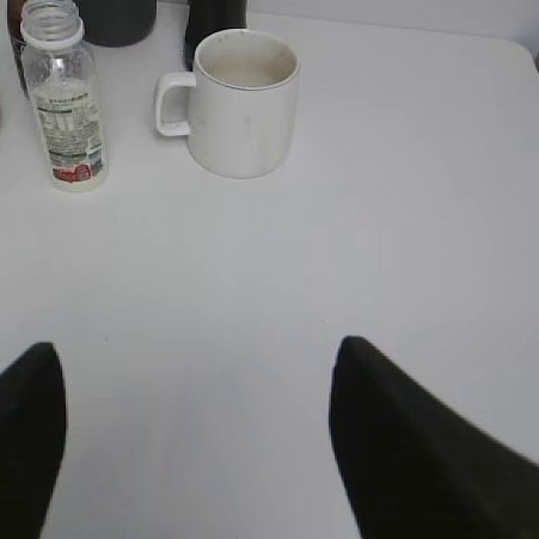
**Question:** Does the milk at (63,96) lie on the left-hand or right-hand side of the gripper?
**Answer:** left

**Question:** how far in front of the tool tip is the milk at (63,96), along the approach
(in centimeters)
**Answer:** 30.8

